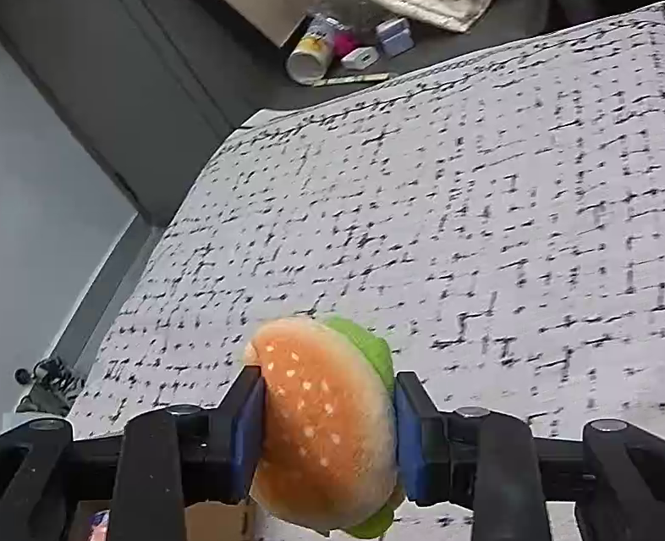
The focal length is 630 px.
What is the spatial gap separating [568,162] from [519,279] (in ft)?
0.412

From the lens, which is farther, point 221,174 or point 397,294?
point 221,174

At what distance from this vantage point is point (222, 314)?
1.943ft

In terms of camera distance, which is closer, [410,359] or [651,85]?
[410,359]

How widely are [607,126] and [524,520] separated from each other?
48.4 cm

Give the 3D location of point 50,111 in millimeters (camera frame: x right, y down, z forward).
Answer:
(-816, -451, 1658)

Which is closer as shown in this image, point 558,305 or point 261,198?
point 558,305

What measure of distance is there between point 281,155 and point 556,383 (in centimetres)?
48.9

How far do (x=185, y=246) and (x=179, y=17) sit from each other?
33.93 inches

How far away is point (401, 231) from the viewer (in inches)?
21.33

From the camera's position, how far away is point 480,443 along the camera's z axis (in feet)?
0.293

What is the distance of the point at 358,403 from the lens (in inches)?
4.93

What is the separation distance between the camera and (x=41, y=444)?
0.277ft

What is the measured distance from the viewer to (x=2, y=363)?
145.3cm

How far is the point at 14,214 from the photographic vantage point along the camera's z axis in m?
1.533

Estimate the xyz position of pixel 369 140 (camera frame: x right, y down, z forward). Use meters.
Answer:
(0.040, -0.140, 0.673)

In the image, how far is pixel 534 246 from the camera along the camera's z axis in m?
0.445

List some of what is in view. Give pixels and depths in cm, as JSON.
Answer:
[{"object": "plush hamburger", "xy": [326, 427], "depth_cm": 12.3}, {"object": "box", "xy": [216, 524], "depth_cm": 36.5}]
